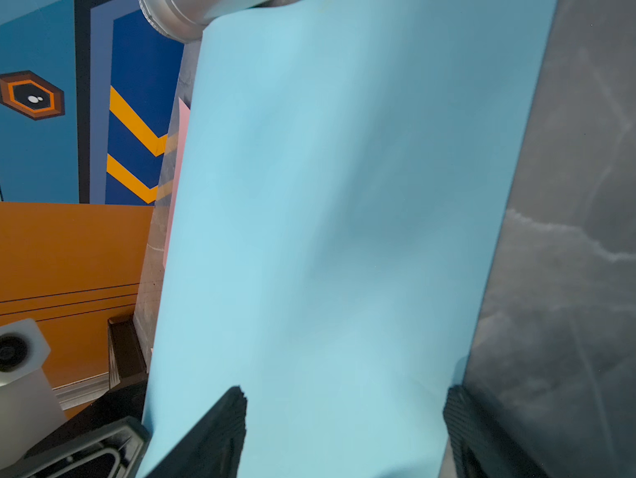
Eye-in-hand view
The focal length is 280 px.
If we cropped this photo down to only its right half, would the metal cylinder near (179, 19) still be in it?
1. yes
2. no

2.

With col = 1 - int(2 * x / width), which index would the metal cylinder near (179, 19) get, column 1 or column 0?
1. column 0
2. column 1

2.

